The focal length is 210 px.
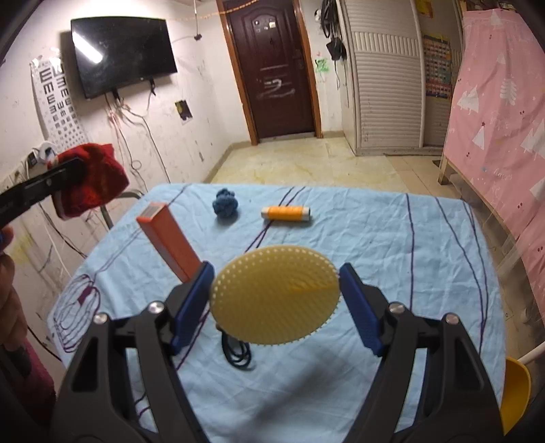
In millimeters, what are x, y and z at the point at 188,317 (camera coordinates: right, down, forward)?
(-36, 43, 75)

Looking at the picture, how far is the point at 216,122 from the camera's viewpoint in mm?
2223

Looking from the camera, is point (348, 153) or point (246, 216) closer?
point (246, 216)

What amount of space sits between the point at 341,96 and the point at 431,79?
41.43 inches

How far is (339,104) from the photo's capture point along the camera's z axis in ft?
7.049

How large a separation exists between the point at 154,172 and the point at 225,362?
1438mm

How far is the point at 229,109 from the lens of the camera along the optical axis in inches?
91.75

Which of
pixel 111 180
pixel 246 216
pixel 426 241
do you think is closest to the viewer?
pixel 111 180

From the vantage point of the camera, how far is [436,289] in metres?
0.141

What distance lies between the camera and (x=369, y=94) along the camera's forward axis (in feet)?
4.993

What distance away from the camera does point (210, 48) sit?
180.1 cm

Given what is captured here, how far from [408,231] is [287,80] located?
2.508 meters

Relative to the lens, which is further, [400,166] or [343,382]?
[400,166]

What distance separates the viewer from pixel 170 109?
139.9 centimetres

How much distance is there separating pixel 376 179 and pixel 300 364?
172.9 centimetres

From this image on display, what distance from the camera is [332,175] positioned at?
1735 millimetres

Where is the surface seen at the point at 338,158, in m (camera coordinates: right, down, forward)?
(0.616, -0.556, 1.960)
